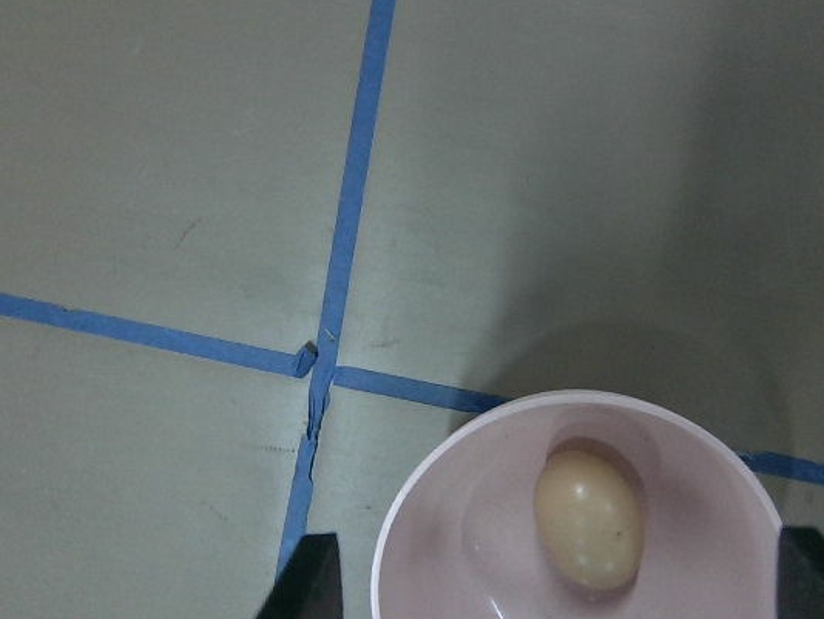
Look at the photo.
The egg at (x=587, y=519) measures four centimetres across.
